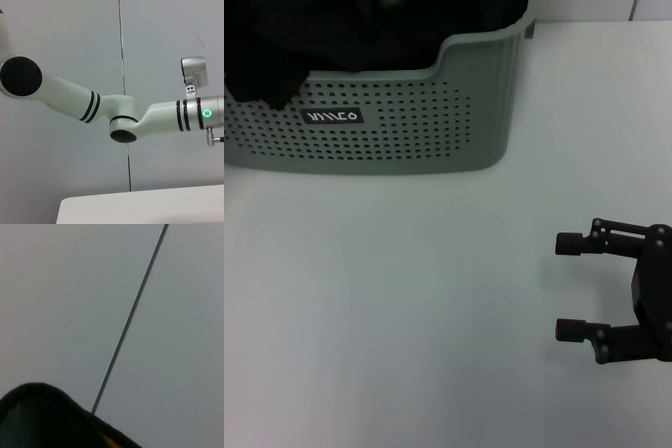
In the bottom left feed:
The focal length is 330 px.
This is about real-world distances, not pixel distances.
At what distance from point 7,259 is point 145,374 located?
0.164 m

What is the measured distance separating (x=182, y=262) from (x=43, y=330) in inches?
5.86

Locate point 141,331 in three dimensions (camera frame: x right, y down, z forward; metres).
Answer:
(0.029, -0.004, 0.317)

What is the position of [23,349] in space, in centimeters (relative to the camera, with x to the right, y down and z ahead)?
(-7.9, 1.2, 29.6)

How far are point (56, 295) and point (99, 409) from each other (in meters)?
0.114

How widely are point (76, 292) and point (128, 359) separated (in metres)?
0.081

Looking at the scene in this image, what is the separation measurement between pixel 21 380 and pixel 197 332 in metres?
0.178

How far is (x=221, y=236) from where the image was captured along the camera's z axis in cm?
33.4

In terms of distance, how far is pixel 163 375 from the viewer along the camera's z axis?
327mm

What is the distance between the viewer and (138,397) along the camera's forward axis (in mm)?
322

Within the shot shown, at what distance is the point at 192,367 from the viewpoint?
1.101ft

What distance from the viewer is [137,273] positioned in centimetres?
31.8

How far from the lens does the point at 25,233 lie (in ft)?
0.957

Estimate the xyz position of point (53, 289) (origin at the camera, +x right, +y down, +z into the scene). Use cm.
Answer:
(-5.3, -4.2, 29.9)

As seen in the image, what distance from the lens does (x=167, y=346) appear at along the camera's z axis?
0.325m

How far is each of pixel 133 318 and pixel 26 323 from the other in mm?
99

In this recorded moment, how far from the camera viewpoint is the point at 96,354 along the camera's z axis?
1.027 ft

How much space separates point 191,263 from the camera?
0.326 metres
